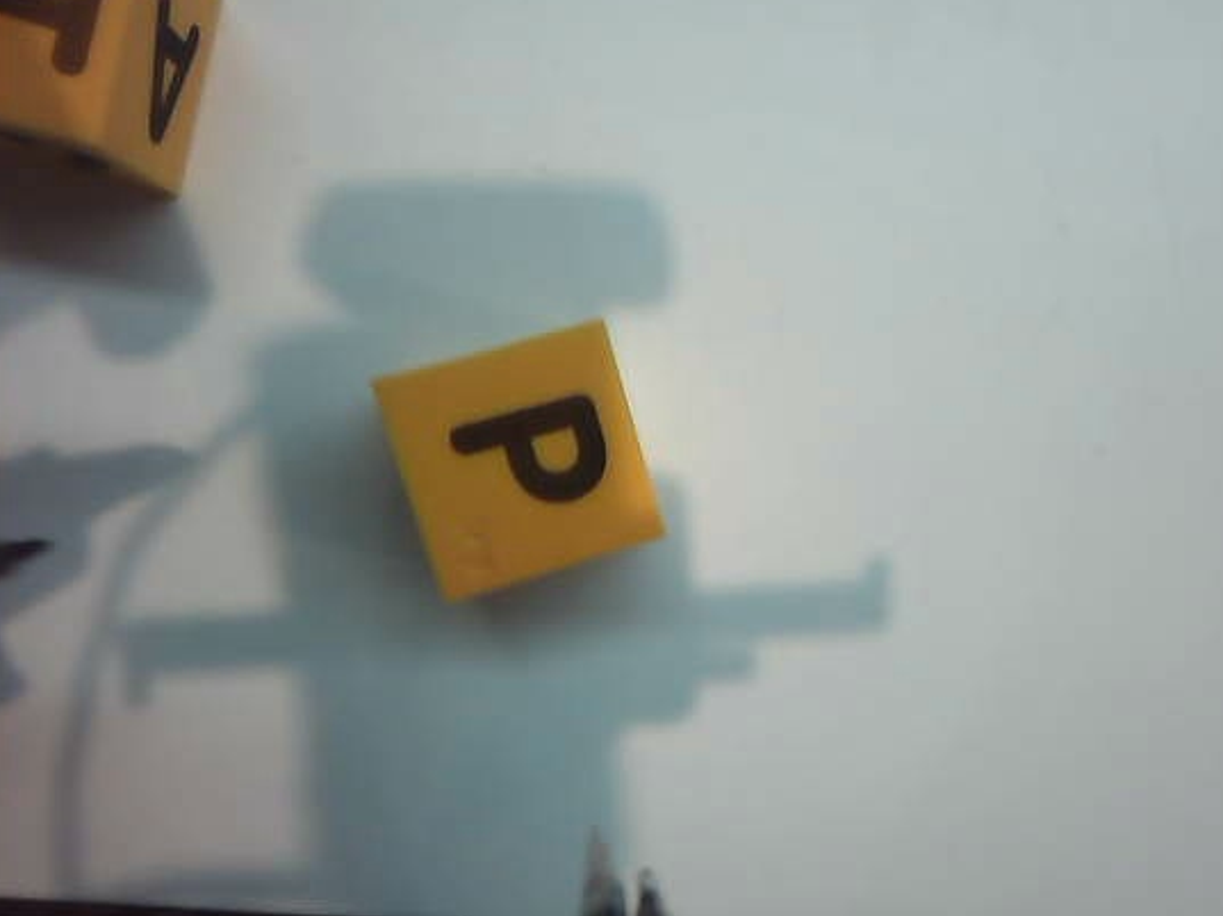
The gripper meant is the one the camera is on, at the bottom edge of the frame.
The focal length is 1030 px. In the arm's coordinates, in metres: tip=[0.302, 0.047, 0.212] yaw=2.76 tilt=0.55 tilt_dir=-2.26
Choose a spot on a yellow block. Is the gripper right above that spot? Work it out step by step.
Yellow block: pixel (515, 447)
Going straight down, the gripper lands at: (571, 629)
Offset right in the picture ≈ -0.014 m
Offset up in the picture ≈ 0.046 m
Picture right, in the arm's axes = (cos(yaw), sin(yaw)) = (cos(2.76), sin(2.76)) = (-0.928, 0.372)
Picture up, in the arm's axes = (-sin(yaw), cos(yaw)) = (-0.372, -0.928)
Move = offset right × picture right + offset up × picture up = -0.014 × (-0.928, 0.372) + 0.046 × (-0.372, -0.928) = (-0.004, -0.048) m
Goal = tip + move = (0.302, 0.047) + (-0.004, -0.048) = (0.298, -0.001) m
Length of the move = √((-0.004)² + (-0.048)²) = 0.048 m
Lined up (within 0.02 m)? 0.048 ≥ 0.02, so no
